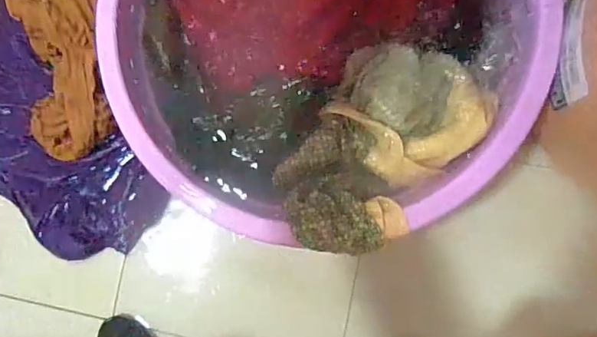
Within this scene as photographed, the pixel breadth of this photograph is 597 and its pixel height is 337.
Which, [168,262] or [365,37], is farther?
[168,262]

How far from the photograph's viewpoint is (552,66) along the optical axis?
46.7 cm

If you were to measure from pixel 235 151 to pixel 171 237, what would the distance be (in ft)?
0.724

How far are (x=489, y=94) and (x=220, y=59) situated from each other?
0.260 meters

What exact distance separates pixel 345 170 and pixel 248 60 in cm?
14.6

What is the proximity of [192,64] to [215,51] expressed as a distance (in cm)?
2.6

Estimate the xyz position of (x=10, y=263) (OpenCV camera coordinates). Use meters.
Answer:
(-0.367, 0.121, 0.626)

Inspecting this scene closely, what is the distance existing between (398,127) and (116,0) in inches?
11.83

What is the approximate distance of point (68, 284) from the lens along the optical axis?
627 mm

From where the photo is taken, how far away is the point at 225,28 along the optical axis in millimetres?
507

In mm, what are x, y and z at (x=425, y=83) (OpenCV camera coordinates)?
(120, -80, 483)

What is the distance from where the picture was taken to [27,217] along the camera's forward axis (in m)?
0.635

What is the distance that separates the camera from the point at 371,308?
1.994 feet

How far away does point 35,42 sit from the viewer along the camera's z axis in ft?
2.052

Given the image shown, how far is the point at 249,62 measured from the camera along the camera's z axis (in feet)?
1.655

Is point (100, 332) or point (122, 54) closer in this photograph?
point (122, 54)

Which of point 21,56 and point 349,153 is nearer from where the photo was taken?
point 349,153

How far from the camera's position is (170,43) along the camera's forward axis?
0.506 metres

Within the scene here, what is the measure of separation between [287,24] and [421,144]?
0.566 ft

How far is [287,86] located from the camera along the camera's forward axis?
496mm

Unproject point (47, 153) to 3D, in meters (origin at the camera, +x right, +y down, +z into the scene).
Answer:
(-0.318, -0.020, 0.632)
